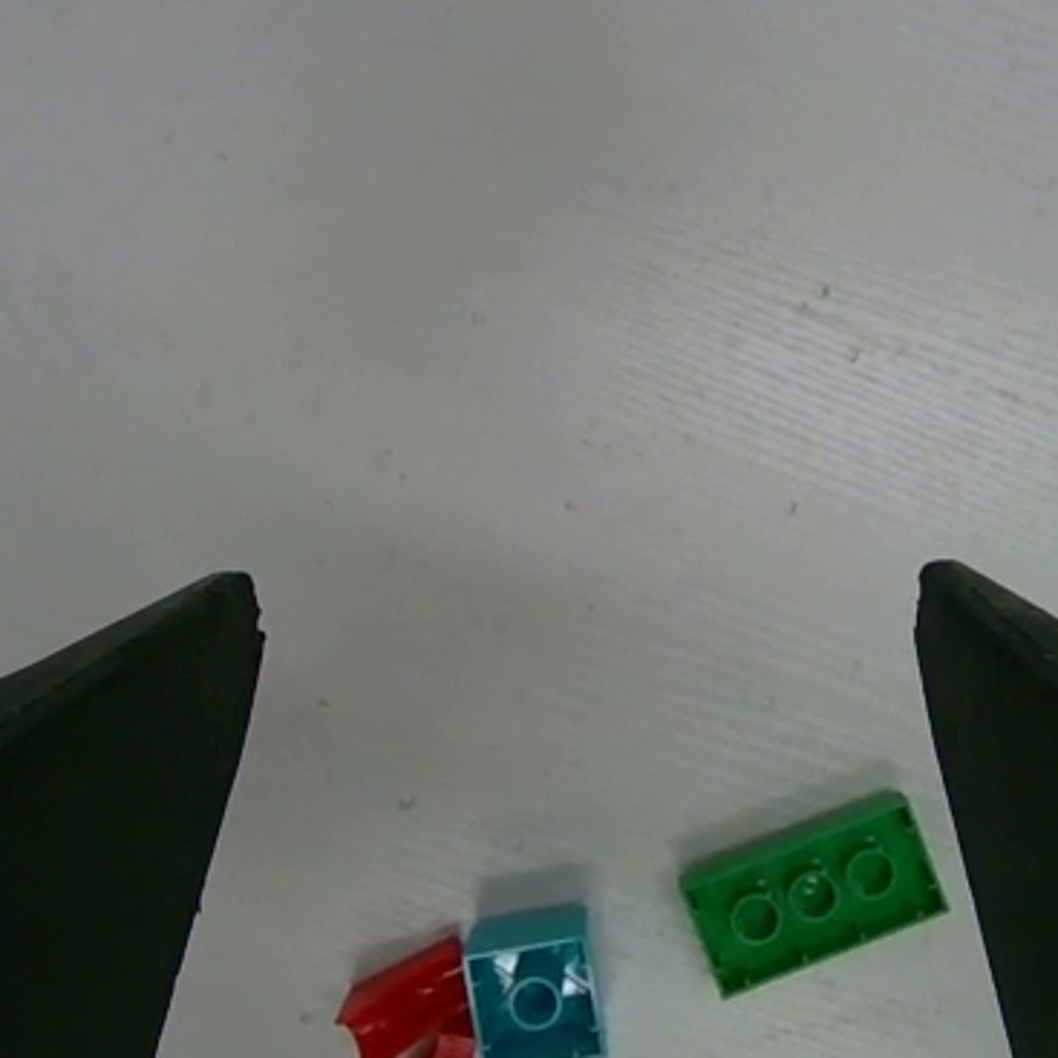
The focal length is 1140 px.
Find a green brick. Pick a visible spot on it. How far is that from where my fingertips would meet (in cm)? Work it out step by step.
Where the fingertips would meet: at (585, 591), depth ≈ 14.9 cm
Green brick: at (840, 880), depth ≈ 29.7 cm
Forward = object depth − fingertip depth = 29.7 − 14.9 = 14.8 cm
Right of the fingertips ≈ 6.1 cm
Down from the fingertips ≈ 9.5 cm
Straight-line distance = √(forward² + right² + down²) = √(14.8² + 6.1² + 9.5²) = 18.6 cm
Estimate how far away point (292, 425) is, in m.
0.307
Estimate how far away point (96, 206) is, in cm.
30.7
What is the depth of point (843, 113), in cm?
31.1
